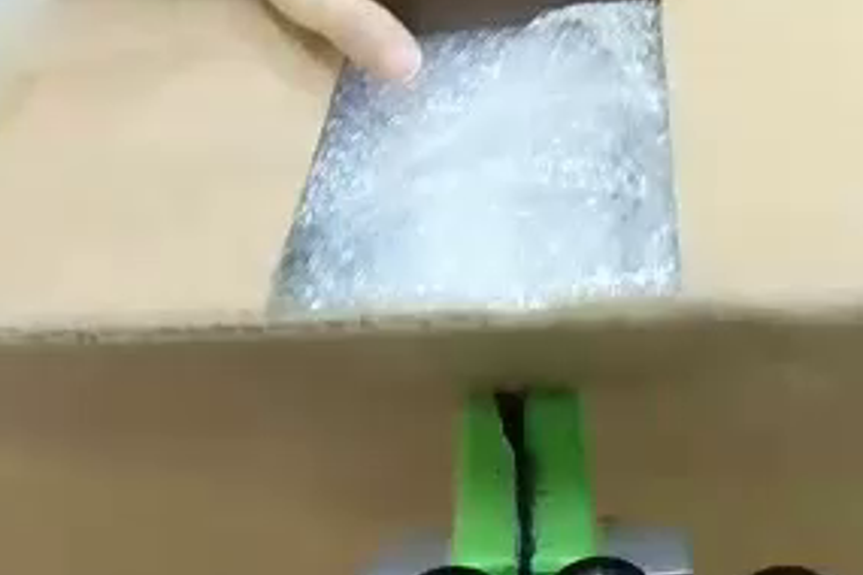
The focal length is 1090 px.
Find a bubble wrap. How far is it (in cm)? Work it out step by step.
Pixel: (501, 183)
Edges: (312, 172), (666, 146)
Size in the image = √((666 − 312)² + (172 − 146)²) = 355 px
Real size ≈ 10.2 cm
Distance from the camera = focal length × real size ÷ size in the image = 1090 × 10.2 ÷ 355 = 31.3 cm
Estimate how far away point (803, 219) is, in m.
0.266
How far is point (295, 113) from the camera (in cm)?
33.3
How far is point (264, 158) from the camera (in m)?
0.317
